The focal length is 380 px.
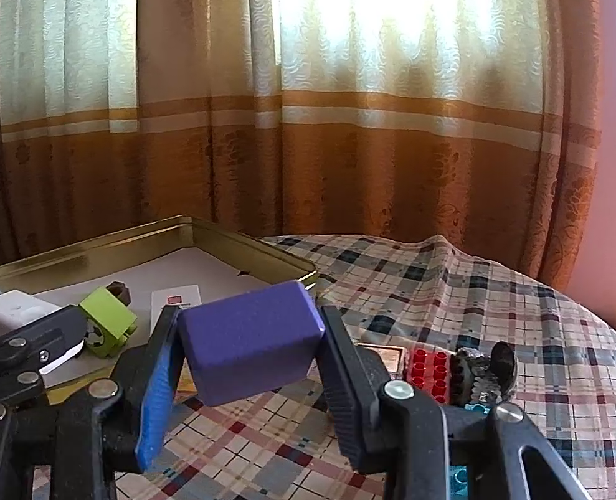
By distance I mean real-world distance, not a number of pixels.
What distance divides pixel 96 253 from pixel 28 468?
33.1cm

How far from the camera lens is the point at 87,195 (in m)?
0.982

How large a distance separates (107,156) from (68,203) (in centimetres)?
25.1

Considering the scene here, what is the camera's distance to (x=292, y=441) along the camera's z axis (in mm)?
214

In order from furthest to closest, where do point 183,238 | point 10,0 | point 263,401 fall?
point 10,0
point 183,238
point 263,401

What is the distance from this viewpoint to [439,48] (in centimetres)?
57.4

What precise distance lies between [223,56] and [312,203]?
37.2 cm

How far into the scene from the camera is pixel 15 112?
1002mm

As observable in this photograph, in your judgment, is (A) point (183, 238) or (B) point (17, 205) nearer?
(A) point (183, 238)

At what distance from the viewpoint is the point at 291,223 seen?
2.585 ft

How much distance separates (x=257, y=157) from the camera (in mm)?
764

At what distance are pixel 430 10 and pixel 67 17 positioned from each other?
967 millimetres

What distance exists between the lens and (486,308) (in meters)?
0.347

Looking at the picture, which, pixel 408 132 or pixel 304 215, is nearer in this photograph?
pixel 408 132

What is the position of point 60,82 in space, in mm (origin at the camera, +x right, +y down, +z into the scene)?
(-722, -495, 882)

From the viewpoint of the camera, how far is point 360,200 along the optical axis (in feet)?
2.402

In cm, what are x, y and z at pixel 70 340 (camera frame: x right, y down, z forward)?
(-9.9, 4.1, 13.6)

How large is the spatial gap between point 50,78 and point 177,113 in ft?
1.883

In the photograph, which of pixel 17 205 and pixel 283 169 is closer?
pixel 283 169

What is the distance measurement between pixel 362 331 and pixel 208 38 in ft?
2.272

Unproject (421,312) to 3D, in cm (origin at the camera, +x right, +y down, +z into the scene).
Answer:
(10.9, 6.0, 35.1)

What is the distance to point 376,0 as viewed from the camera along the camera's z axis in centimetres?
59.0

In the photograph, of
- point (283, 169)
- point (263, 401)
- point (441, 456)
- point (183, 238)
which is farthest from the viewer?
point (283, 169)
